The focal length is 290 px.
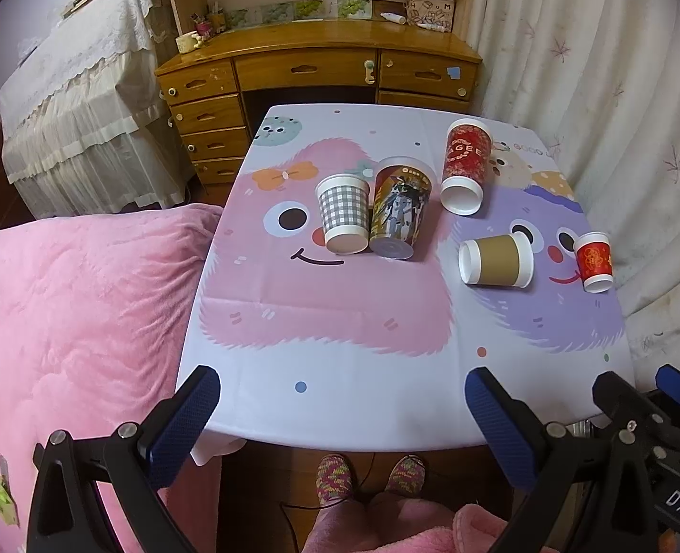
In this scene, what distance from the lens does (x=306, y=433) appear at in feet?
0.92

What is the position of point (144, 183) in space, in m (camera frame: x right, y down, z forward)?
(-0.964, -0.457, 1.159)

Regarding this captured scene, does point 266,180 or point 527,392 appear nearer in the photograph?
point 527,392

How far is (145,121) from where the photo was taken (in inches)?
36.15

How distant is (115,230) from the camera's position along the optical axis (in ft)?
1.98

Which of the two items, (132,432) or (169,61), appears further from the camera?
(169,61)

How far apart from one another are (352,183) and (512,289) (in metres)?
0.26

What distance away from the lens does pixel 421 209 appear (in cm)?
35.4

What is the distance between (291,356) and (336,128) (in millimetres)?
453

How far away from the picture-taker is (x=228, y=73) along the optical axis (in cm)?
81.6

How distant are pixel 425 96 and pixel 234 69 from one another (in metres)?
0.69

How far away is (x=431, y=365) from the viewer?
0.31 metres

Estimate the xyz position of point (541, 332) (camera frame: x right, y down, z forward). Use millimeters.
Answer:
(272, 76, 322)

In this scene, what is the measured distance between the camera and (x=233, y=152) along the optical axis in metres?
1.15

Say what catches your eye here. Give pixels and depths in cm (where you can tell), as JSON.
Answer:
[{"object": "tall printed cup", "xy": [400, 208], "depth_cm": 34.2}, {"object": "small red cup", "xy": [593, 260], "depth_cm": 31.9}, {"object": "pink blanket", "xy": [76, 312]}, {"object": "grey checked cup", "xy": [343, 212], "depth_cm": 35.0}, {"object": "tall red cup", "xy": [465, 165], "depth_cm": 38.2}, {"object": "brown cup", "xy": [497, 260], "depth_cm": 31.5}]

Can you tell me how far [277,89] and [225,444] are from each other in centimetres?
109.3

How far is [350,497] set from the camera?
2.265 ft
